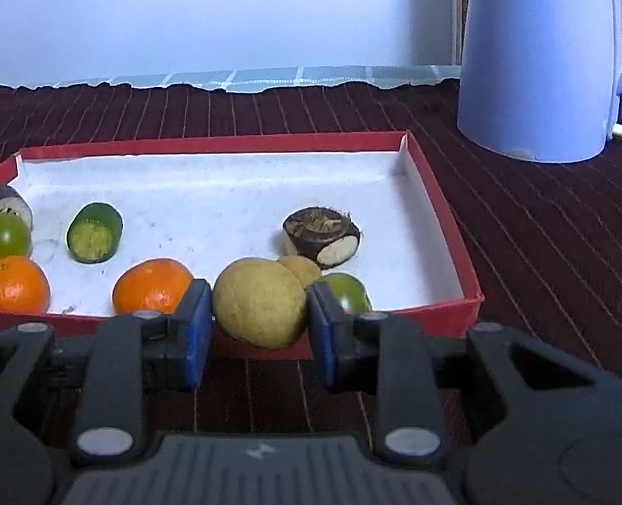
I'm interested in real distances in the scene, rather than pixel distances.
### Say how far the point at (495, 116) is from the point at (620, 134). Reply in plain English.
A string stretched from the point at (495, 116) to the point at (620, 134) would measure 13.4 centimeters.

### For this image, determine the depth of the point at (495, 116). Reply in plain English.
The camera is separated from the point at (495, 116) by 42.3 centimeters.

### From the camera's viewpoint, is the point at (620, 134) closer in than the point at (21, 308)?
No.

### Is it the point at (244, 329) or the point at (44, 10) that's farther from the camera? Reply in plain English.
Of the two, the point at (244, 329) and the point at (44, 10), the farther is the point at (44, 10).

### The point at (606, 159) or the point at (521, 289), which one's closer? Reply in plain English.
Of the point at (521, 289) and the point at (606, 159), nearest the camera position is the point at (521, 289).

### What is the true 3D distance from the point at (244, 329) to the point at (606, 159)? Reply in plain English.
The segment joining the point at (244, 329) and the point at (606, 159) has a length of 40.7 centimeters.

